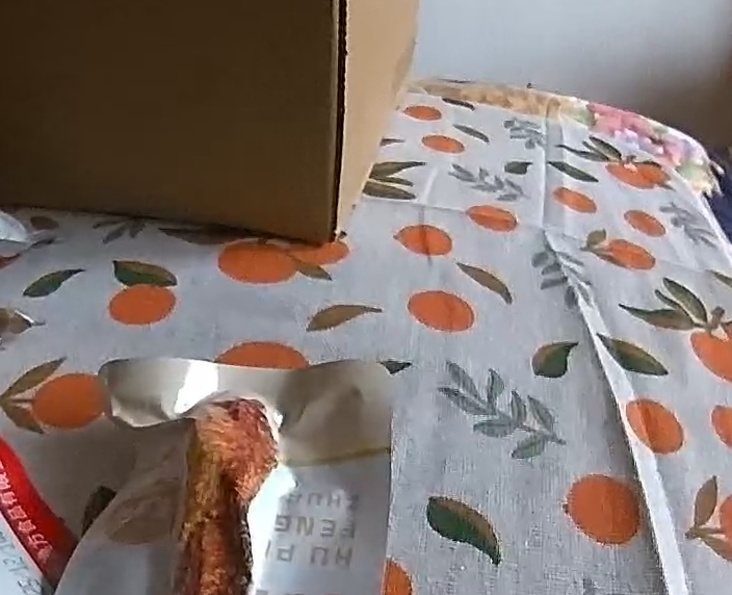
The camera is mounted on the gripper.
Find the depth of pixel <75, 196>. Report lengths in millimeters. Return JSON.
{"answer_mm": 224}
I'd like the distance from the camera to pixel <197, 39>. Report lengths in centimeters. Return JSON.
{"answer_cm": 17.9}
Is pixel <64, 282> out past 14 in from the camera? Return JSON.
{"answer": false}
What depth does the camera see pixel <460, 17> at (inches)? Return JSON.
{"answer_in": 72.4}
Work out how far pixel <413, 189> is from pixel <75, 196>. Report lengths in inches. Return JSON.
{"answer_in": 5.3}
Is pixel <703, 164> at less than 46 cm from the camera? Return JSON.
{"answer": false}
